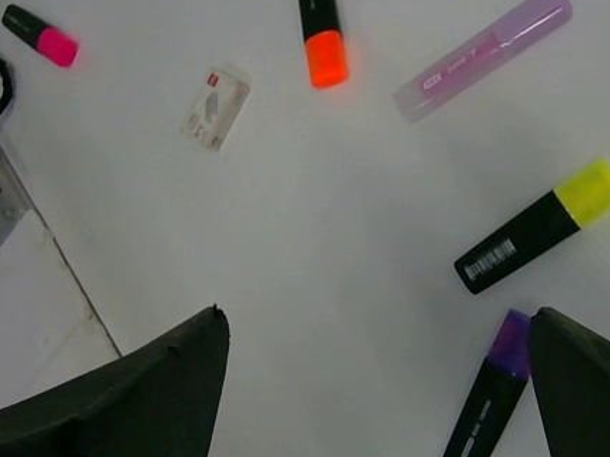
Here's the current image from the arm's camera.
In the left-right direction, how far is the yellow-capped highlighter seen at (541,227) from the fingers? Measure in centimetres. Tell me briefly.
Best guess: 9.0 cm to the right.
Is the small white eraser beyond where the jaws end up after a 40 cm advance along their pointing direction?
no
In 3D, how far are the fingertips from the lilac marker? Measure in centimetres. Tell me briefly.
About 24.3 cm.
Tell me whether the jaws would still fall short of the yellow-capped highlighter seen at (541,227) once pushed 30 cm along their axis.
no
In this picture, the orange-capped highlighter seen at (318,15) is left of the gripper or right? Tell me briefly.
Left, no doubt.
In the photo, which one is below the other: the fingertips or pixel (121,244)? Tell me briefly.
In the photo, the fingertips are below pixel (121,244).
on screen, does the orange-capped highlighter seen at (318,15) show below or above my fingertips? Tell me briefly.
In the shot, the orange-capped highlighter seen at (318,15) is above the fingertips.
